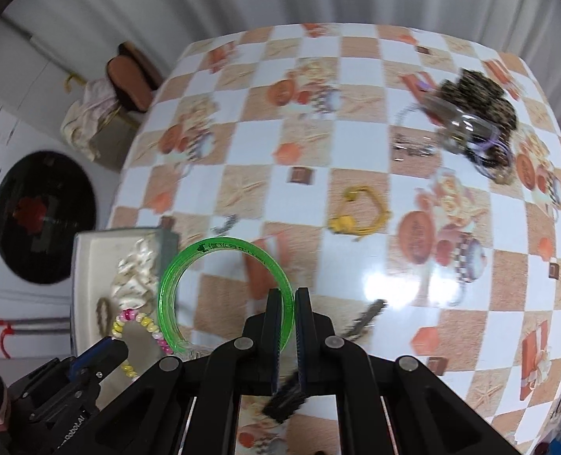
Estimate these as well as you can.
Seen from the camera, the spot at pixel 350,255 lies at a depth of 227 millimetres.
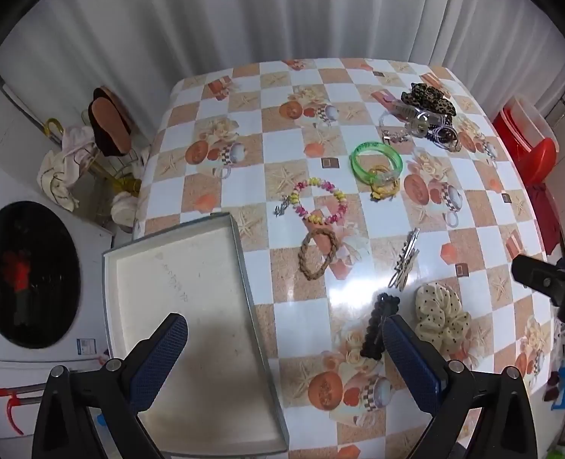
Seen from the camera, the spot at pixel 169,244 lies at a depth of 299 millimetres.
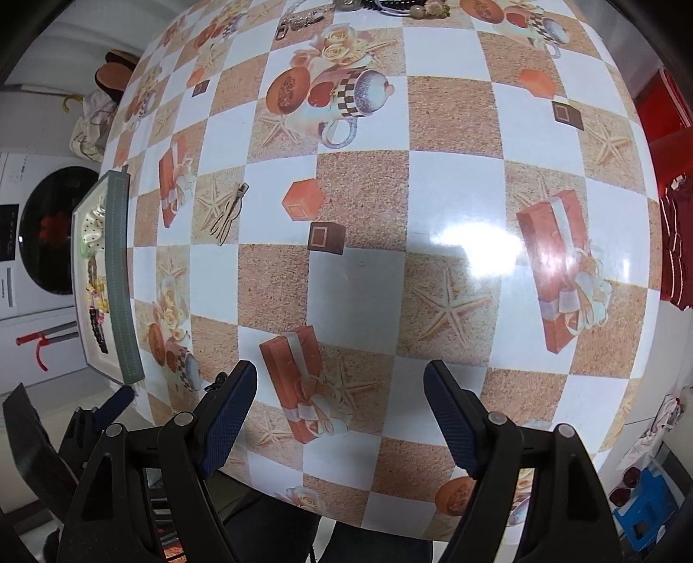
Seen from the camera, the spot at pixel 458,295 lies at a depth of 152 millimetres.
